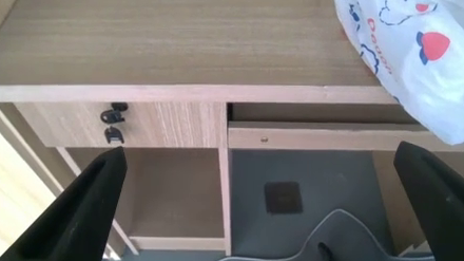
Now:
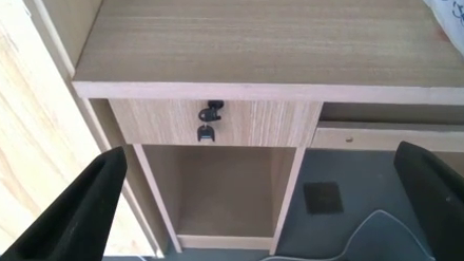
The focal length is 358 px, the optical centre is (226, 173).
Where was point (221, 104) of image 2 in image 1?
[125, 106]
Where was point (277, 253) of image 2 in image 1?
[234, 253]
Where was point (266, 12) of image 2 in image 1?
[174, 13]
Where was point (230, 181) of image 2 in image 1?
[185, 182]
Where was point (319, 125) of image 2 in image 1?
[229, 125]
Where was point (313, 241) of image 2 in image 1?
[270, 241]
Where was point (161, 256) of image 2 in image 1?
[117, 258]
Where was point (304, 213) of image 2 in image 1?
[263, 214]
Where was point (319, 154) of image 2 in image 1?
[280, 154]
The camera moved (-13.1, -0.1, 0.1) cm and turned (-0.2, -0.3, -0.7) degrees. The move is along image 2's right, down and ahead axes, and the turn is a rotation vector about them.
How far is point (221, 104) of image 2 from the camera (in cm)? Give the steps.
Same point in image 1: (125, 106)
Lens distortion: small
Corrected for the turn = (125, 106) rotated by (0.2, 0.3, 0.7) degrees = (128, 104)
Parallax in x = 128 - 221 = -93 px
Pixels from centre = 128 - 226 = -98 px
Depth = (focal length × move right - pixels from centre × move ahead) / parallax = (358 × (-13.1) - (-98) × 0.1) / (-93) = (-4689.8 - (-9.8)) / (-93) = -4680 / (-93) = 50.3 cm
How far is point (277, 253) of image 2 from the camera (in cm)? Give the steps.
Same point in image 1: (234, 253)
Lens distortion: small
Corrected for the turn = (234, 253) rotated by (0.2, 0.3, 0.7) degrees = (235, 252)
Parallax in x = 235 - 277 = -42 px
Pixels from centre = 235 - 226 = 9 px
Depth = (focal length × move right - pixels from centre × move ahead) / parallax = (358 × (-13.1) - 9 × 0.1) / (-42) = (-4689.8 - 0.9) / (-42) = -4690.7 / (-42) = 111.7 cm
